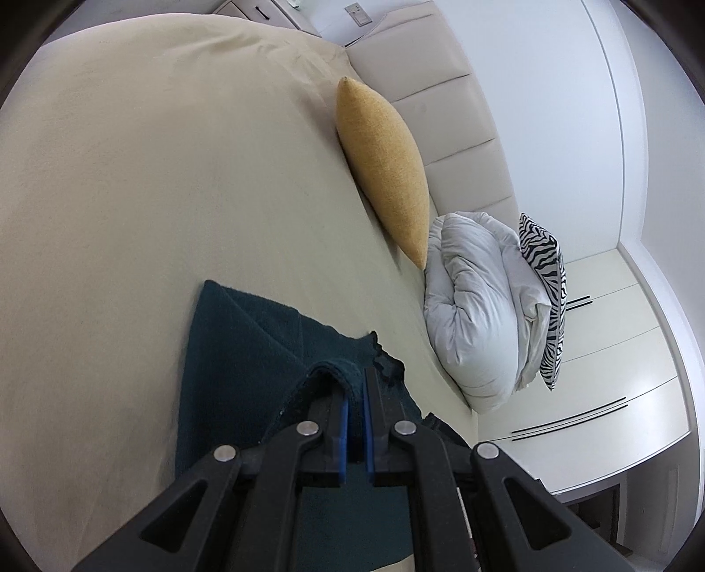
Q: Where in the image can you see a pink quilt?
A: There isn't a pink quilt in this view.
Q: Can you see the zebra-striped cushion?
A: yes
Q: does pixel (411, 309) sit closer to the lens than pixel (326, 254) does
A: no
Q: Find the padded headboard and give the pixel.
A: (441, 101)
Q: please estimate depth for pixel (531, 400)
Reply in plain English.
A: It's 143cm away.
